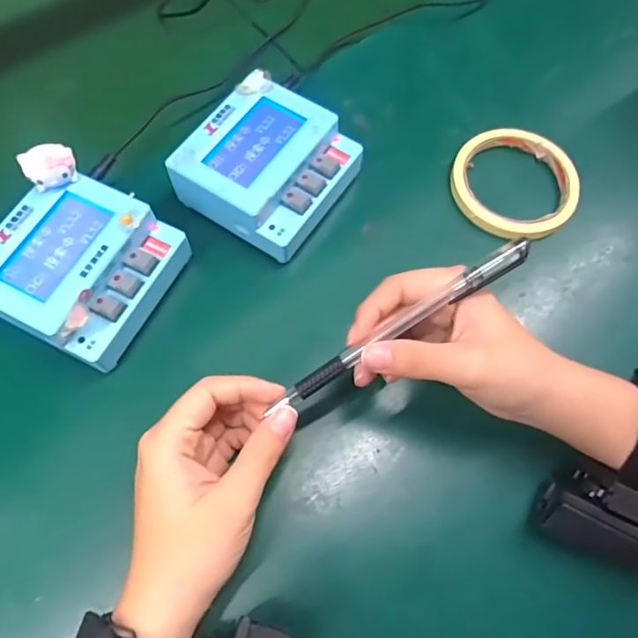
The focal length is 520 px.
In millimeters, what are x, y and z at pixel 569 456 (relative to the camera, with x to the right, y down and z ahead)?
(146, 80, 301)

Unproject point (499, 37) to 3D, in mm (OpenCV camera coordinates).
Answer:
(160, -250, 459)

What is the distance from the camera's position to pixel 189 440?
0.840 feet

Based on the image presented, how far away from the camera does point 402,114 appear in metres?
0.418

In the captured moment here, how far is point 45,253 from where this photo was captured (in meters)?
0.317

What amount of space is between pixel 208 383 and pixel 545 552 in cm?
21.4

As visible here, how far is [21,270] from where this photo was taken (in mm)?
312

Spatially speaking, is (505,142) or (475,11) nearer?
(505,142)

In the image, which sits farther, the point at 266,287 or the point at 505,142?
the point at 505,142

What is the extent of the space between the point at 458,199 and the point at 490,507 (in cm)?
21.4

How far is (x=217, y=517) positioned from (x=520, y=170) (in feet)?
1.114

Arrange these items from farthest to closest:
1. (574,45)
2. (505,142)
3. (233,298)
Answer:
(574,45) → (505,142) → (233,298)

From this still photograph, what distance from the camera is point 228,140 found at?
35.4 centimetres

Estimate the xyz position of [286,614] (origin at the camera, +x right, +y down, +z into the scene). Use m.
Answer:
(-0.017, 0.160, 0.280)

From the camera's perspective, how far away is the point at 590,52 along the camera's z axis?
1.483ft

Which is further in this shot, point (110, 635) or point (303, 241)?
point (303, 241)

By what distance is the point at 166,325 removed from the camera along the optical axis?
34.9 centimetres

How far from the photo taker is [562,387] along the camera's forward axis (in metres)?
0.264

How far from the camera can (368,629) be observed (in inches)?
11.25

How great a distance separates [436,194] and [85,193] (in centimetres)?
24.7

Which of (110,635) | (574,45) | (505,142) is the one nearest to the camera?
(110,635)

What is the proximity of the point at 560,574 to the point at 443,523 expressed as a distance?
0.224 feet

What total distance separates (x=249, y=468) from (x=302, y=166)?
205 millimetres
